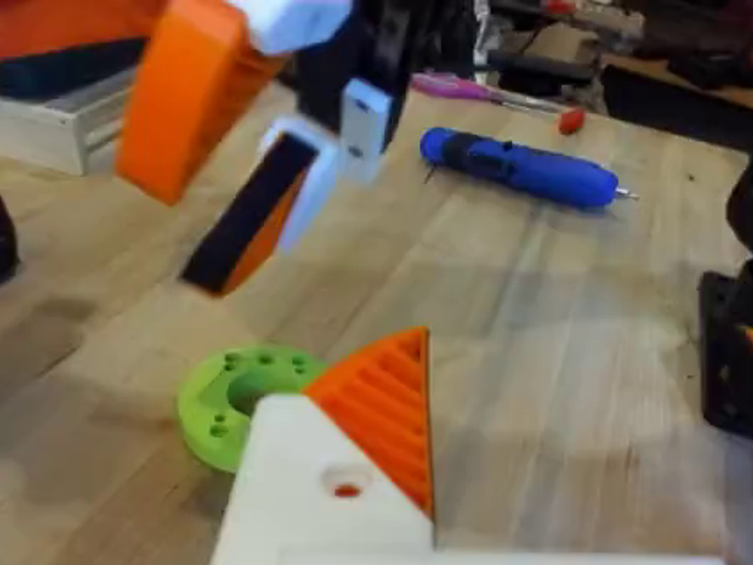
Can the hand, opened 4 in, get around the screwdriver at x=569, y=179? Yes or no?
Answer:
Yes
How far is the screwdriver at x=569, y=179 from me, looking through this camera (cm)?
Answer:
That's 63.6 cm.
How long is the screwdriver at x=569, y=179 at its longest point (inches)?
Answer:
Around 9.4 in long.
